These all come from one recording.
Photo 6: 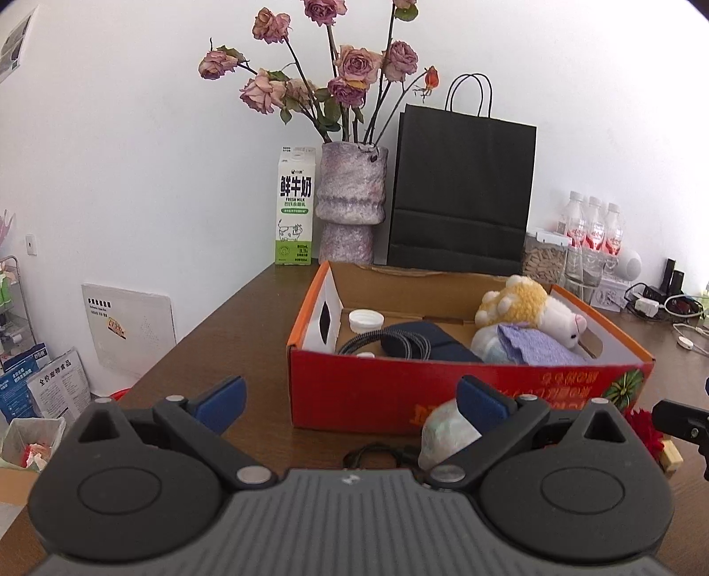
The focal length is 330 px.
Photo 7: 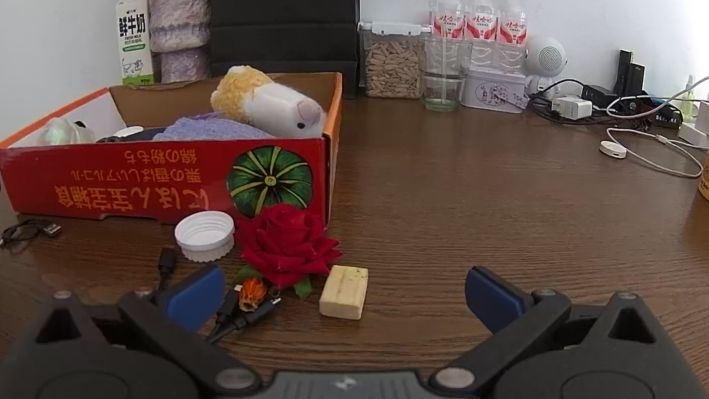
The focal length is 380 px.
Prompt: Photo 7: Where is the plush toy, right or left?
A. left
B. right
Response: A.

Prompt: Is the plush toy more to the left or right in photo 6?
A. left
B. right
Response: B.

